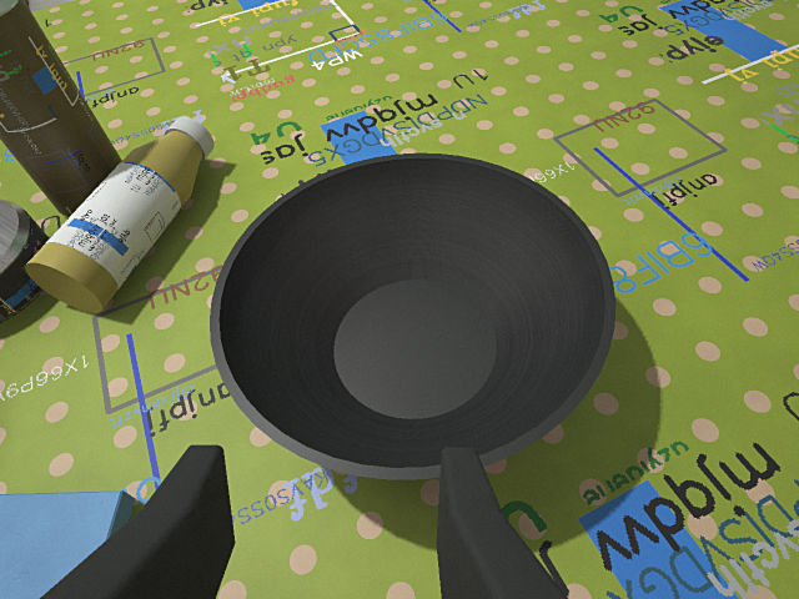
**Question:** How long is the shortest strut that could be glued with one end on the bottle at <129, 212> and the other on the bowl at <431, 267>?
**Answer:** 3.7 inches

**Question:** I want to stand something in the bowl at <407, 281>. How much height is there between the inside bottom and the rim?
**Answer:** 2.0 inches

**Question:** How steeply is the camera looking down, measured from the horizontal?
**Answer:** 53 degrees

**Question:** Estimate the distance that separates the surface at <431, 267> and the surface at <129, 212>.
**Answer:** 7.0 inches

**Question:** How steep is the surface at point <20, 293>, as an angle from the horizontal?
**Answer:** 90 degrees

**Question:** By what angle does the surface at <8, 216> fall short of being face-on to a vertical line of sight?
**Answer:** 0 degrees

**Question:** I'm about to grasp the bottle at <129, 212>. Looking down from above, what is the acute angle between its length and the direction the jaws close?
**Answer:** 72 degrees

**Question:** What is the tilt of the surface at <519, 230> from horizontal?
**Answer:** 53 degrees

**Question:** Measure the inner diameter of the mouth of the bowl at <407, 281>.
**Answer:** 6.5 inches

